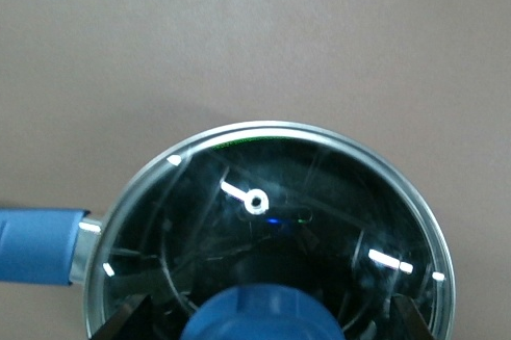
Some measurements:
Q: Which side of the fingers is the lid at pixel 288,204 on, and how far over? (Unit: m) Answer in JSON. Count right as positive.
A: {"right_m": 0.006}
Q: how far ahead of the gripper tips is the lid at pixel 288,204 along its axis
(Unit: m) Answer in JSON.
A: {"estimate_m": 0.018}
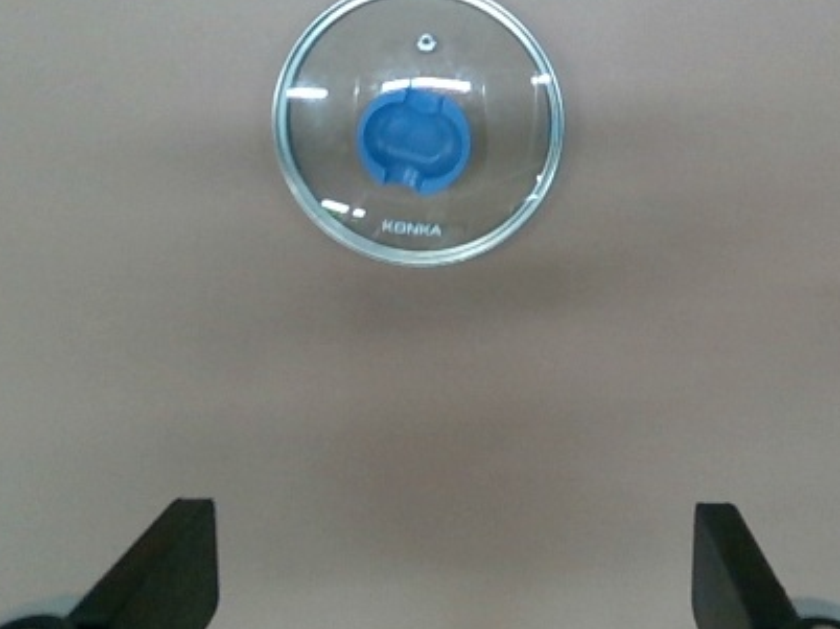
Q: Which side of the fingers is the lid on, and how far over? (Unit: m) Answer in JSON. Count right as positive.
A: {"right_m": -0.044}
Q: how far ahead of the gripper tips is the lid along its axis
(Unit: m) Answer in JSON.
A: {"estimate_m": 0.312}
